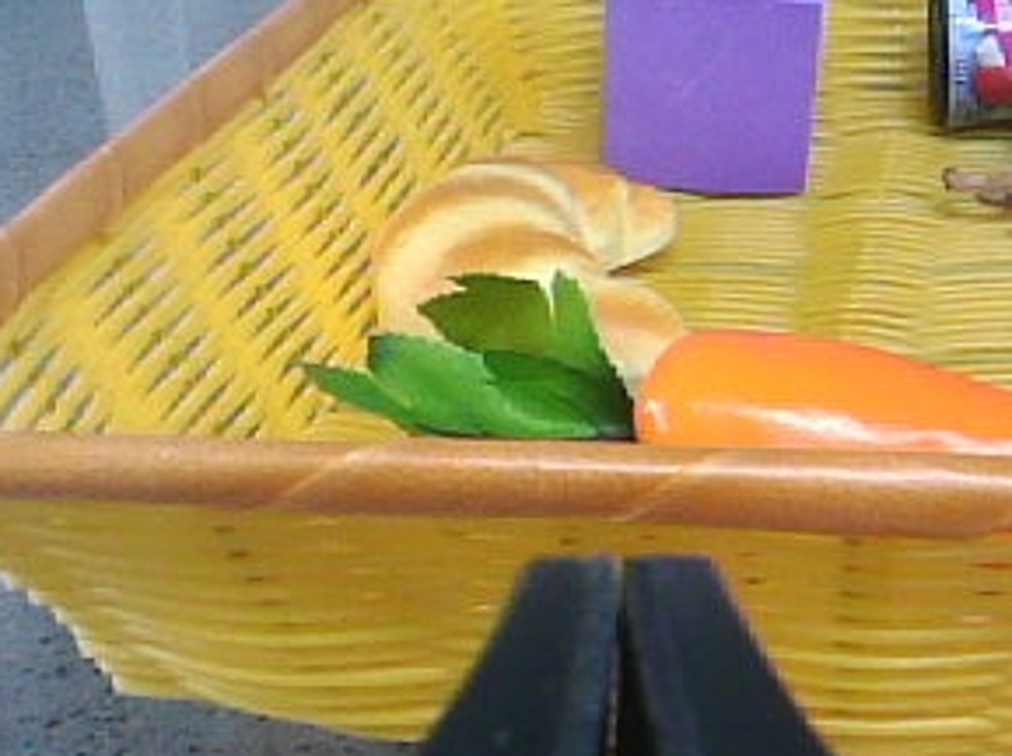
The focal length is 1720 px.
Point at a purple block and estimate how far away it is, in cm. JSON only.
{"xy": [709, 5], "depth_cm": 45.8}
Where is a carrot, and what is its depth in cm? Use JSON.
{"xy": [723, 383], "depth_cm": 29.9}
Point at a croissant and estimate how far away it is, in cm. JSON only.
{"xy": [530, 218], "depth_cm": 37.4}
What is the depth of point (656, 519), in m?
0.214
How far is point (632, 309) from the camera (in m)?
0.353
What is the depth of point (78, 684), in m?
0.308
